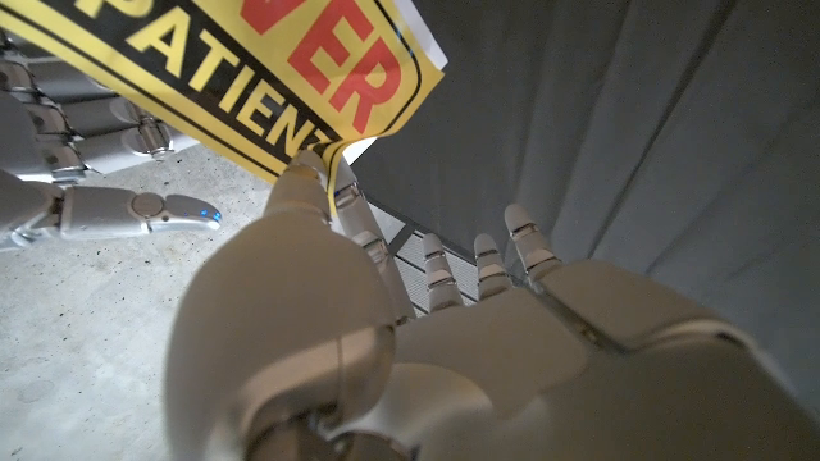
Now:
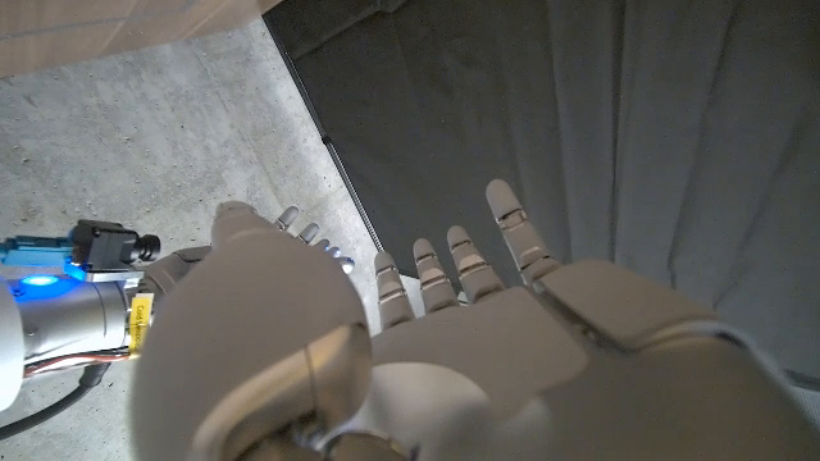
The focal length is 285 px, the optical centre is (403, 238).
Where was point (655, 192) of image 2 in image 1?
[677, 193]
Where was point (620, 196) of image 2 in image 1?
[636, 185]
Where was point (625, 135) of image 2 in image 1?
[682, 112]
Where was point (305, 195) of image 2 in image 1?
hidden
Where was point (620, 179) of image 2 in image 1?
[646, 166]
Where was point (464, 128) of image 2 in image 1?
[482, 37]
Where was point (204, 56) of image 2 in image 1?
out of view
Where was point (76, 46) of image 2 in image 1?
out of view
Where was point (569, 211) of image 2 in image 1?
[571, 185]
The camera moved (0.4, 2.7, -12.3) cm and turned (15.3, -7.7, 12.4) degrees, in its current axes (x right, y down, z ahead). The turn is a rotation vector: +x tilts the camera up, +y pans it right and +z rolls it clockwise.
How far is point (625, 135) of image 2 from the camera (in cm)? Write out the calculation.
Match in image 1: (682, 112)
Lens distortion: small, but non-square pixels can throw off triangulation
Depth by eye ~ 47.4 cm
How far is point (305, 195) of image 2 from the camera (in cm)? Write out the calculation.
Match in image 1: hidden, so can't triangulate
Depth by eye ~ 96.8 cm
